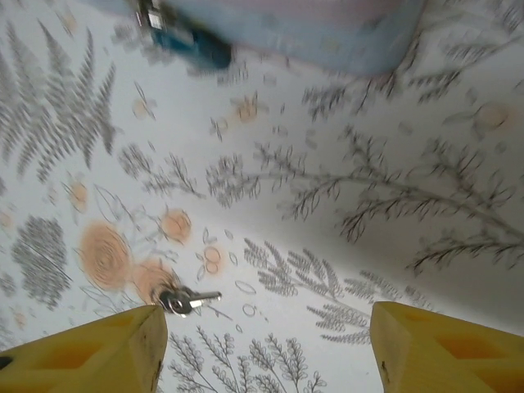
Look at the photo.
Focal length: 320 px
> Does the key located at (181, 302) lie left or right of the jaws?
left
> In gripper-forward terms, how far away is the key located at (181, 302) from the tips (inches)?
2.3
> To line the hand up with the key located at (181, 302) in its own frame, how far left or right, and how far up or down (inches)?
left: 1.7, down: 2.0
